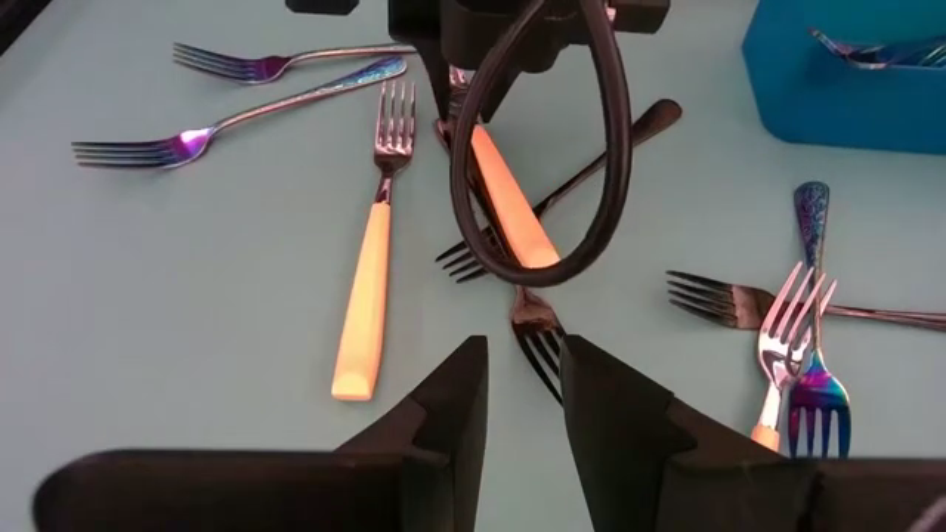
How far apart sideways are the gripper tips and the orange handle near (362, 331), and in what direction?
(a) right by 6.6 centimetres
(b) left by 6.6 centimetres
b
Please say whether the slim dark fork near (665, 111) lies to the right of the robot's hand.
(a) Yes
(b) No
a
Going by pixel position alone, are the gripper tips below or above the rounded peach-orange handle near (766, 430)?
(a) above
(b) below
a
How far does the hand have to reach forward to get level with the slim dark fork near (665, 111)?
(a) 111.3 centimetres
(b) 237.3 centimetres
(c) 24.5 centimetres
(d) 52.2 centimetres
c
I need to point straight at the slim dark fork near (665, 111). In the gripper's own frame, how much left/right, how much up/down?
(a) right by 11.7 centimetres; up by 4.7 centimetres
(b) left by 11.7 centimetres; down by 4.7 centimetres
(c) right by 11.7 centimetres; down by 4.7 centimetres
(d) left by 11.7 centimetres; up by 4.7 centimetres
a
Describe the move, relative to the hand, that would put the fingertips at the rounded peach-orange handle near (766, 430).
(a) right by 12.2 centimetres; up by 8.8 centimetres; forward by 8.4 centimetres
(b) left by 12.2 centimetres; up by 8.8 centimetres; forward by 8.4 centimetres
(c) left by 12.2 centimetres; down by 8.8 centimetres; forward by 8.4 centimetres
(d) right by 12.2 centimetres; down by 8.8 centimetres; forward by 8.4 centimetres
d
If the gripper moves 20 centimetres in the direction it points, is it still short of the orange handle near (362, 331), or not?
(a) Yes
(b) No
b
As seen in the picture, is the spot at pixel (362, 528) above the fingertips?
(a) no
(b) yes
a
